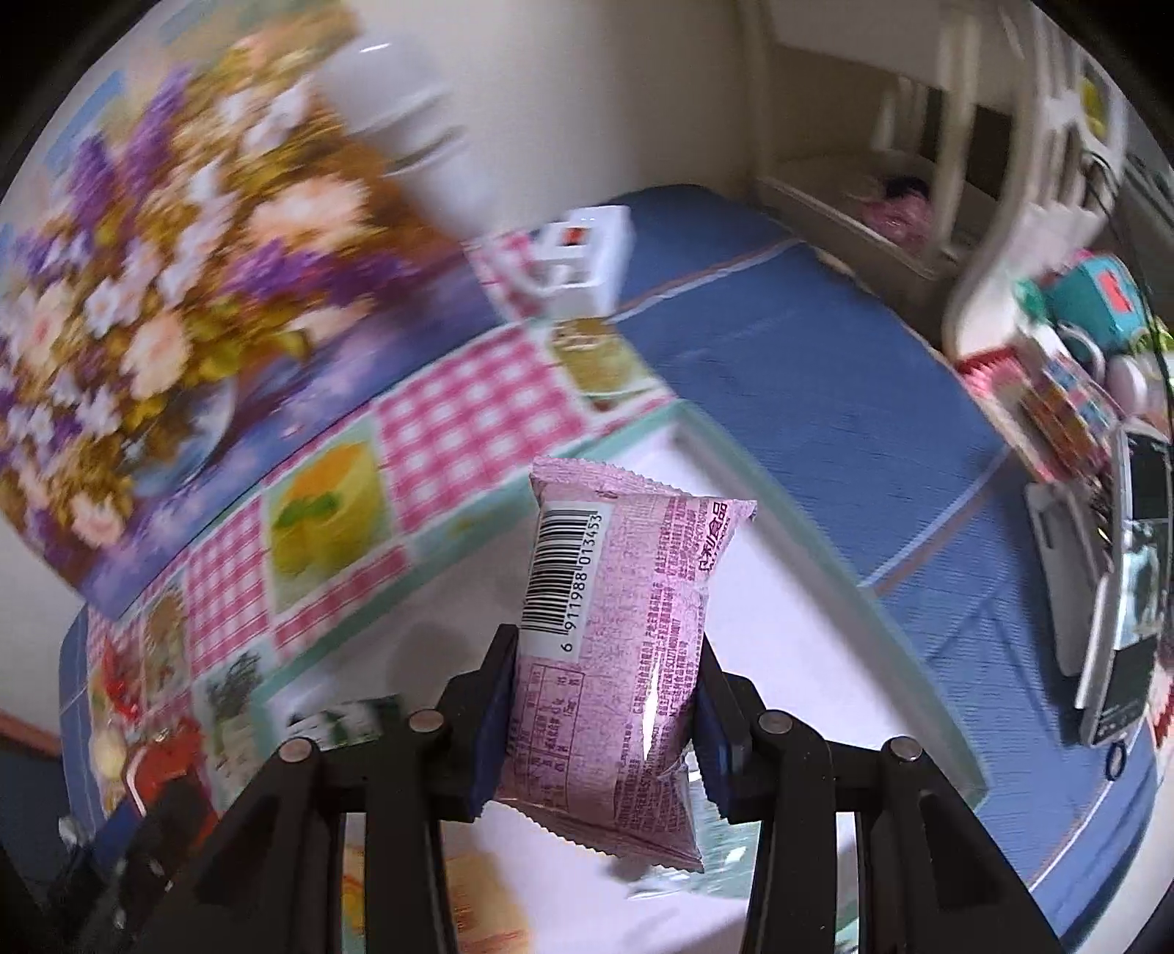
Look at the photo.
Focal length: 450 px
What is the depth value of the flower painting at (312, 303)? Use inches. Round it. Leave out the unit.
9
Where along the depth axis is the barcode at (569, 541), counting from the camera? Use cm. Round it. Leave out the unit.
10
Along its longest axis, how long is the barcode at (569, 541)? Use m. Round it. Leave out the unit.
0.04
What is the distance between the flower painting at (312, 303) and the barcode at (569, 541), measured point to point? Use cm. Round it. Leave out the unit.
27
